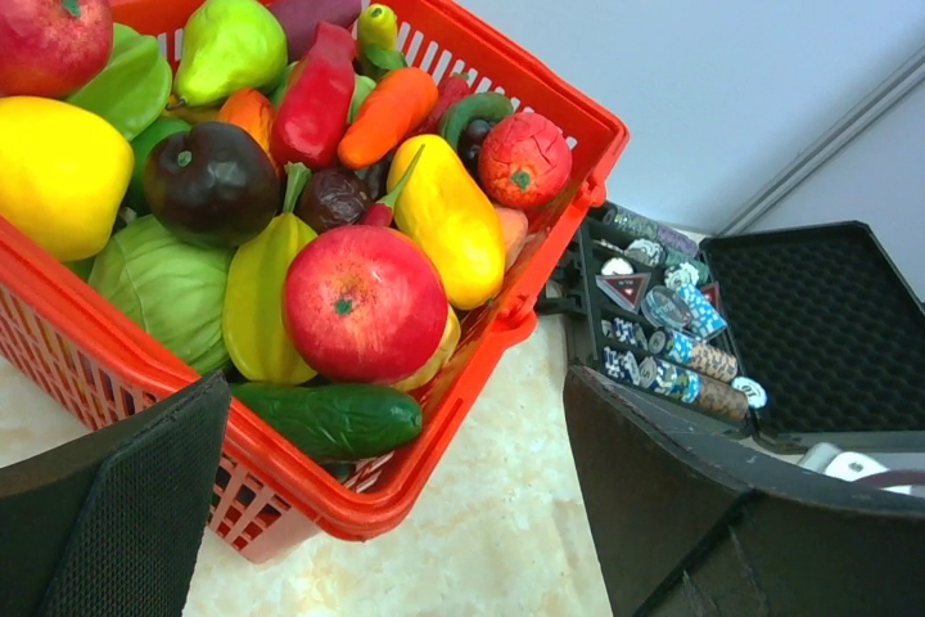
From this vantage point, how far off is the basket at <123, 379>? Answer in a sentence.
Answer: The estimated depth of the basket from the camera is 7.8 inches.
need to line the fingers up with the food at <211, 172>, which way, left or right? Answer in a sentence.
Answer: Relative to the gripper, the food at <211, 172> is on the left.
Tool tip moves 3.9 inches along its heading. Still short of the food at <211, 172> afterwards? (yes/no)
Answer: yes
Does the end effector need a leftward or rightward shift to align with the basket? Answer in a sentence.
Answer: For alignment with the basket, the direction of travel is left.
